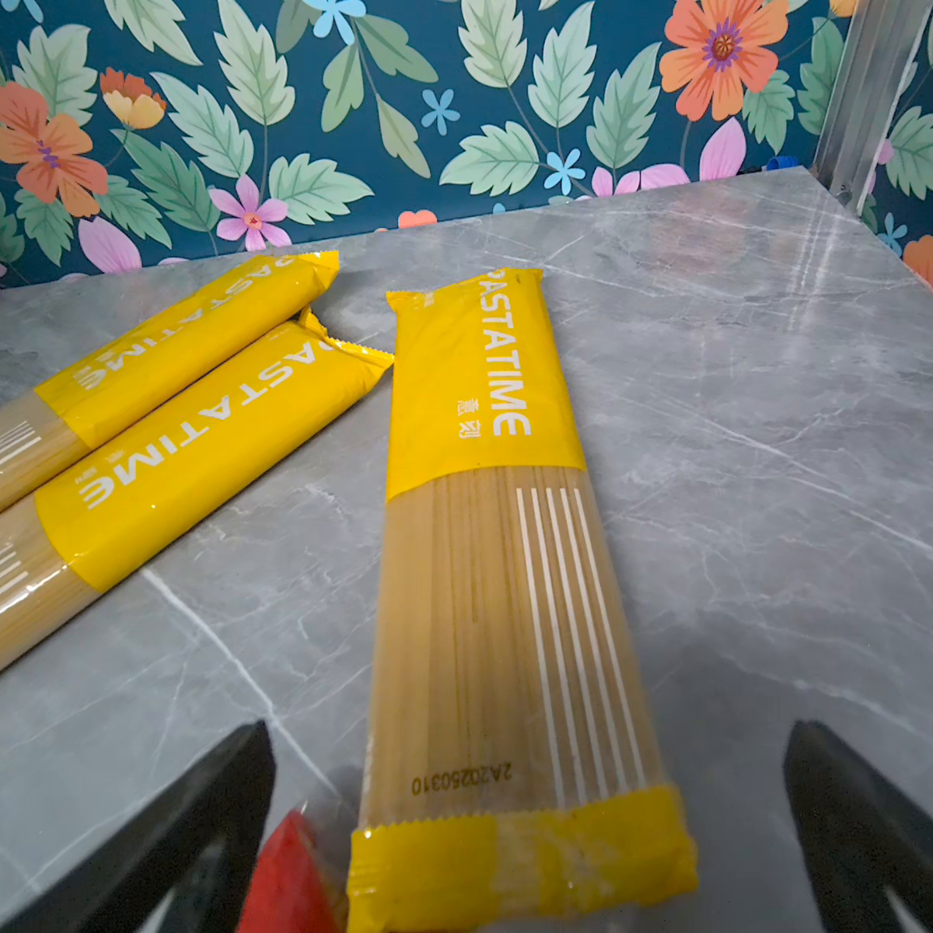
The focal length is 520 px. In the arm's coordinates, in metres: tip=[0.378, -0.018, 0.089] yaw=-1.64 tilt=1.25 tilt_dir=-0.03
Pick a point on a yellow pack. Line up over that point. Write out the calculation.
Yellow pack: pixel (518, 794)
Going straight down, the gripper lands at: (544, 816)
Error right in the image: about -0.006 m
Error up in the image: about 0.004 m
Image right, in the arm's axes = (cos(yaw), sin(yaw)) = (cos(-1.64), sin(-1.64)) = (-0.069, -0.998)
Image up, in the arm's axes = (-sin(yaw), cos(yaw)) = (0.998, -0.069)
Move = error right * image right + error up * image up = -0.006 * (-0.069, -0.998) + 0.004 * (0.998, -0.069) = (0.004, 0.006) m
Goal = tip + move = (0.378, -0.018) + (0.004, 0.006) = (0.382, -0.012) m
Distance to move = sqrt(0.004^2 + 0.006^2) = 0.007 m
Already lined up (within 0.02 m)? 0.007 < 0.02, so yes
